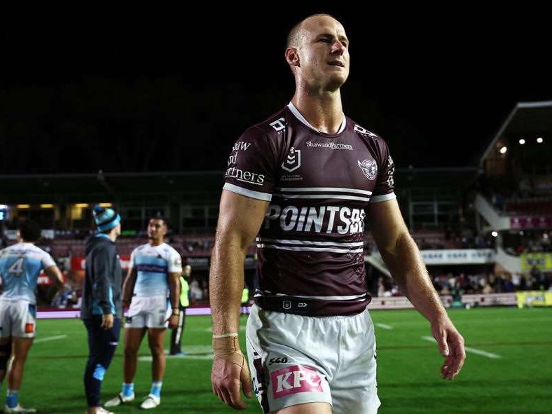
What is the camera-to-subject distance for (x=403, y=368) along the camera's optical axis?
9.87m

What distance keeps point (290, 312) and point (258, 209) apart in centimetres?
51

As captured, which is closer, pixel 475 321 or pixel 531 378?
pixel 531 378

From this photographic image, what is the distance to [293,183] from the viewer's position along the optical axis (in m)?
2.75

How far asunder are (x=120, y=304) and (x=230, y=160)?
443 centimetres

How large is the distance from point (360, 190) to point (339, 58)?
68 centimetres

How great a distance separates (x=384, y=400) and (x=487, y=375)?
2.54 meters

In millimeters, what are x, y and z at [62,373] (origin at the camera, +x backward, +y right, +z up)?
(-9824, -3649, -2852)

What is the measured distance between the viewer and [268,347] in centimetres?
268

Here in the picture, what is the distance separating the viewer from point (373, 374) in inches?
114

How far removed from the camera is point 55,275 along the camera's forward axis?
6927mm

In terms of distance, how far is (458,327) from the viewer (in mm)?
18166

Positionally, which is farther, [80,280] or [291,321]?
[80,280]

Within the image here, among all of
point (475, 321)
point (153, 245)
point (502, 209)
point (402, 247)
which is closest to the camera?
point (402, 247)

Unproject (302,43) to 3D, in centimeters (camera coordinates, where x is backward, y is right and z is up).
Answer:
(-300, 14, 85)

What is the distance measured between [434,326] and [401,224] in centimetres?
59

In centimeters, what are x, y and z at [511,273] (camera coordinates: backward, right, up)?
(-3812, 1529, -433)

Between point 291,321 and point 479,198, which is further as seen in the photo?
point 479,198

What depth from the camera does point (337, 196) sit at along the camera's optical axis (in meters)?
2.83

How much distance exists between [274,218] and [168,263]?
5.09m

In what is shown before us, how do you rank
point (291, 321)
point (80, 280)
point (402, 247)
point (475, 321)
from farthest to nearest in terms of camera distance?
point (475, 321), point (80, 280), point (402, 247), point (291, 321)

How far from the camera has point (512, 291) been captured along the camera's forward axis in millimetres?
33986

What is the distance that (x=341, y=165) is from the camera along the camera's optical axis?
2.87 meters
